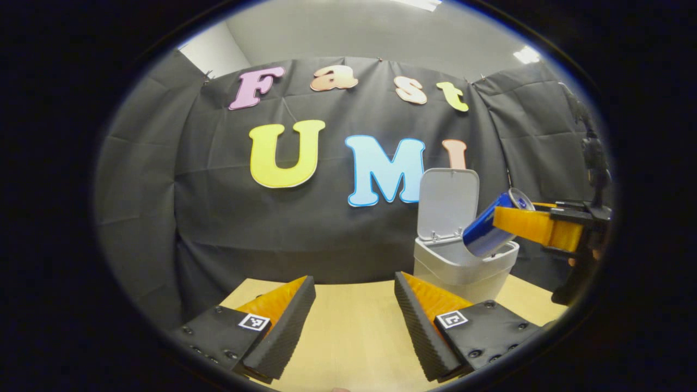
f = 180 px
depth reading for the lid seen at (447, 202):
0.394m
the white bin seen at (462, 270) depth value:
0.223m
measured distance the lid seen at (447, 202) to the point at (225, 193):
0.794m
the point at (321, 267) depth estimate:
0.652m
